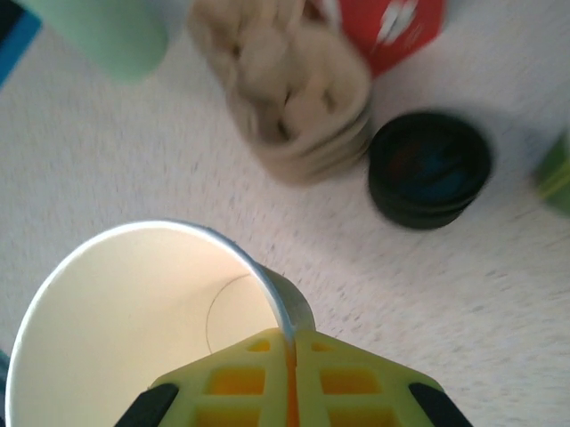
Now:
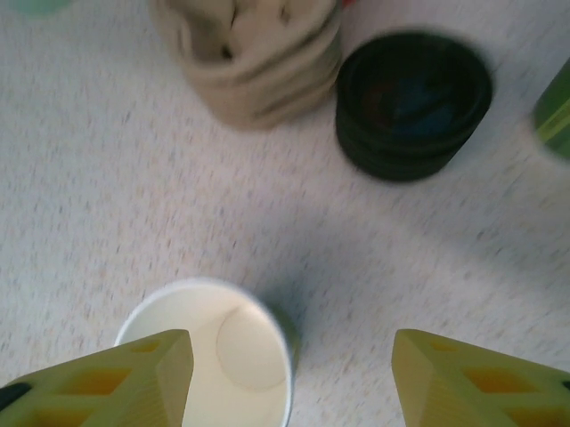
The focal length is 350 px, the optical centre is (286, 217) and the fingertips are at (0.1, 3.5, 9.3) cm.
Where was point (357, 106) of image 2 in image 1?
[384, 170]
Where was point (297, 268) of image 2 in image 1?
[334, 296]
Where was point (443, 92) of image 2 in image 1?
[455, 159]
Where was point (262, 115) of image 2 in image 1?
[308, 177]
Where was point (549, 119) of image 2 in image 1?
[549, 179]
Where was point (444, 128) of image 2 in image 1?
[454, 191]
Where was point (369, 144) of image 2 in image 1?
[392, 201]
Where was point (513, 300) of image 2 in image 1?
[517, 331]
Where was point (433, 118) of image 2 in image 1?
[446, 181]
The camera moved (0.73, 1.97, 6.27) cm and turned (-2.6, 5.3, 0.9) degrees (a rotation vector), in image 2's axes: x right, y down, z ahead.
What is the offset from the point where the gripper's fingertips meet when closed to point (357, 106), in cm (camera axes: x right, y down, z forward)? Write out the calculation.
In image 1: (384, 170)
Lens distortion: small
Corrected for the turn = (384, 170) rotated by (2.6, -5.3, -0.9) degrees = (350, 154)
Disparity in y = 154 − 106 = 48 px
Pixels from centre = 154 − 217 = -63 px
Depth = (focal length × move down − pixels from centre × move ahead) ÷ disparity = (350 × 1.97 − (-63) × 6.27) ÷ 48 = (689.5 − (-395.01)) ÷ 48 = 1084.51 ÷ 48 = 22.6 cm
Right of the camera = (x − centre x) × depth ÷ focal length = (357 − 286) × 22.6 ÷ 350 = 4.6 cm
Down from the camera = (y − centre y) × depth ÷ focal length = (106 − 217) × 22.6 ÷ 350 = -7.2 cm
From the fingertips = (right, down, depth) − fingertips = (4.6, -7.2, 22.6) − (0.1, 3.5, 9.3) = (4.5, -10.7, 13.3) cm
Between the fingers? no
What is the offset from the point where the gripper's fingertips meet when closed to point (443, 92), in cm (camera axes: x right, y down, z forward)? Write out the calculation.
In image 1: (455, 159)
Lens distortion: small
Corrected for the turn = (455, 159) rotated by (2.6, -5.3, -0.9) degrees = (417, 143)
Disparity in y = 143 − 92 = 51 px
Pixels from centre = 143 − 217 = -74 px
Depth = (focal length × move down − pixels from centre × move ahead) ÷ disparity = (350 × 1.97 − (-74) × 6.27) ÷ 51 = (689.5 − (-463.98)) ÷ 51 = 1153.48 ÷ 51 = 22.6 cm
Right of the camera = (x − centre x) × depth ÷ focal length = (443 − 286) × 22.6 ÷ 350 = 10.1 cm
Down from the camera = (y − centre y) × depth ÷ focal length = (92 − 217) × 22.6 ÷ 350 = -8.1 cm
From the fingertips = (right, down, depth) − fingertips = (10.1, -8.1, 22.6) − (0.1, 3.5, 9.3) = (10.0, -11.6, 13.3) cm
Between the fingers? no
